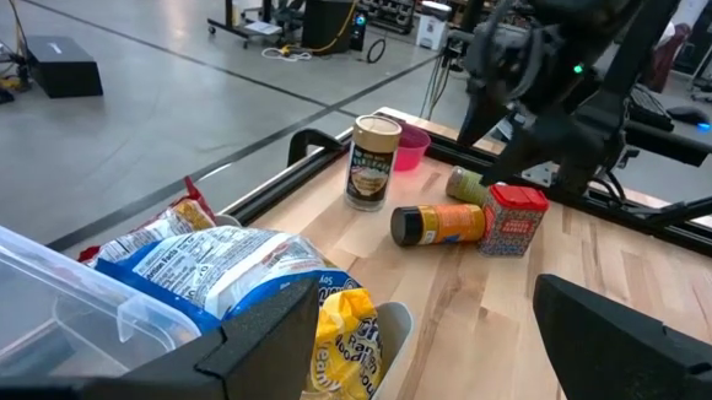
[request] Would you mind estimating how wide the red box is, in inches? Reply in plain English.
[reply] The physical width of the red box comes out to 2.5 inches.
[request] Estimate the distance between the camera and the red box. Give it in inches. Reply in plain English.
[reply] From the viewpoint of this photo, the red box is 18.6 inches away.
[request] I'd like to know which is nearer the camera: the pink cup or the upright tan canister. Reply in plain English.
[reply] Depth-wise, of the pink cup and the upright tan canister, the nearer is the upright tan canister.
